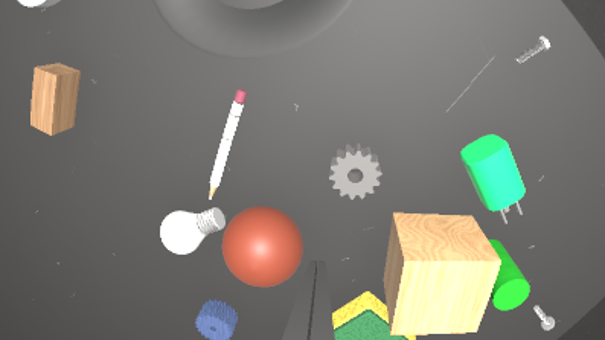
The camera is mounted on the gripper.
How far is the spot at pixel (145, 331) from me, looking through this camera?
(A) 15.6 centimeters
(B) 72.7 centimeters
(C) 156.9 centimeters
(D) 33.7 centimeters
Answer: D
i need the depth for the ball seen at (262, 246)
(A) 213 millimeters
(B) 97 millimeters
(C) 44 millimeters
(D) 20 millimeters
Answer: A
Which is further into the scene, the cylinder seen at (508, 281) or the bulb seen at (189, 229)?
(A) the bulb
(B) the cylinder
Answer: A
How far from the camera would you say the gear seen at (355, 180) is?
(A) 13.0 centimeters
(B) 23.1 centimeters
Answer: B
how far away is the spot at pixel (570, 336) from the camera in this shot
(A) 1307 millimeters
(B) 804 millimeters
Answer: A
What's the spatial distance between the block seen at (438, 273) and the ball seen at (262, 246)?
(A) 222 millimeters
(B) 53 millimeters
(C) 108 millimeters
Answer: C
